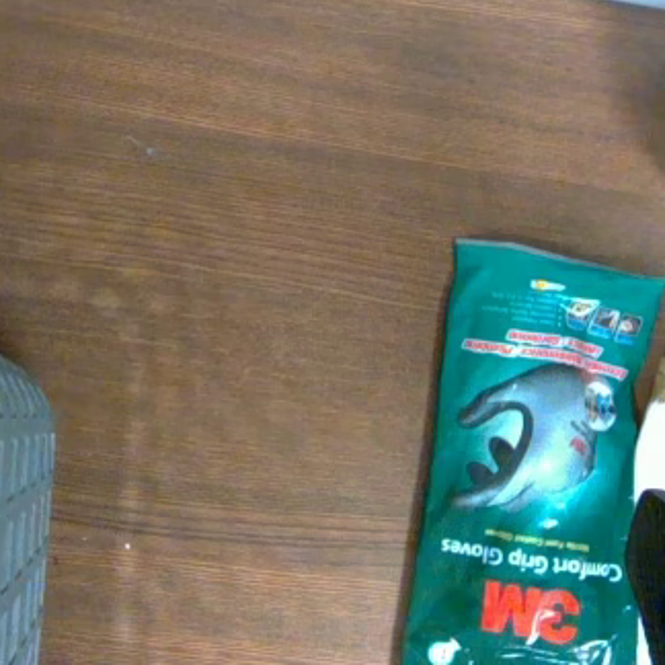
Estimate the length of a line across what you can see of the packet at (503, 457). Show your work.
True span ≈ 12.5 cm
Opposite edges: (434, 451), (630, 468)
Span in the image = √((630 - 434)² + (468 - 451)²) = 197 px
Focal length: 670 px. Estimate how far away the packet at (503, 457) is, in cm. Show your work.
Depth = focal length · true span / span in the image = 670 · 12.5 / 197 = 42.5 cm
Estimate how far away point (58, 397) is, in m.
0.423
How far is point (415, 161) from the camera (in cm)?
46.8
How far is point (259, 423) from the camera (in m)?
0.431
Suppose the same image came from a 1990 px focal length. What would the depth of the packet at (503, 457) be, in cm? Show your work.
Depth = focal length · true span / span in the image = 1990 · 12.5 / 197 = 126.3 cm
